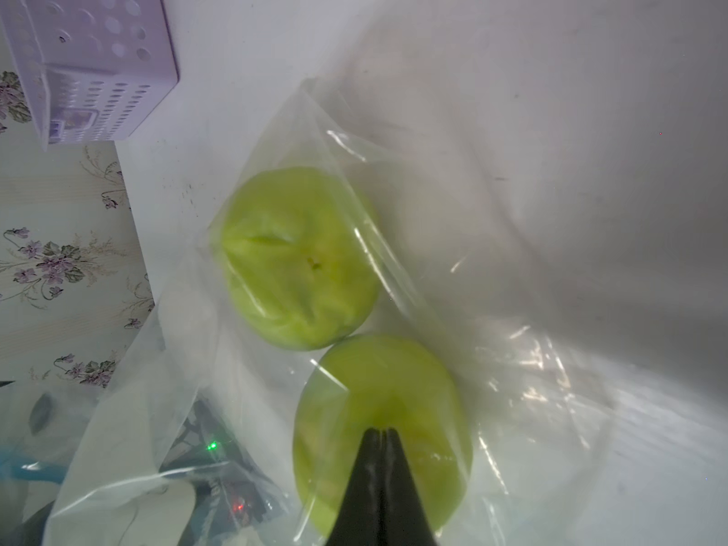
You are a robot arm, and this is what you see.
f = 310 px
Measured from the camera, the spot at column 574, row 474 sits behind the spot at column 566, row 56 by 0.027 m.
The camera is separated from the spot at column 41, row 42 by 0.202 m.
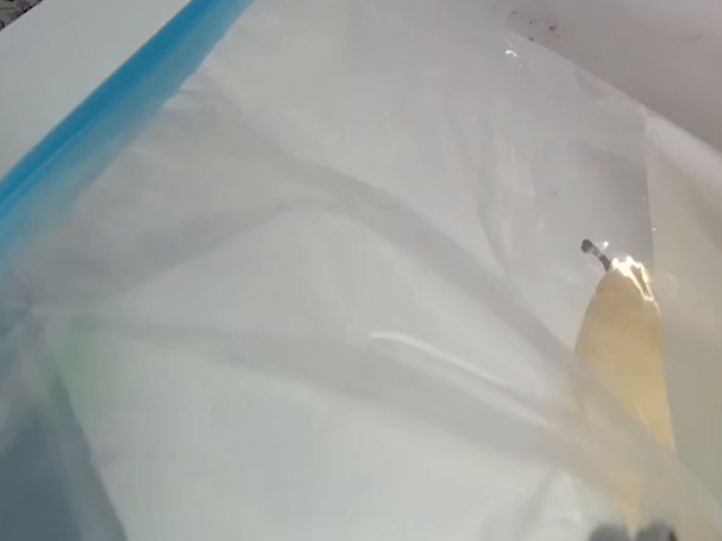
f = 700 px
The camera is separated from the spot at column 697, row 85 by 0.327 m.
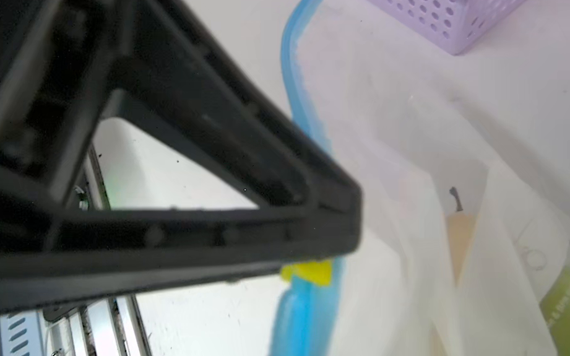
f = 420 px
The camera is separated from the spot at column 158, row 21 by 0.073 m.
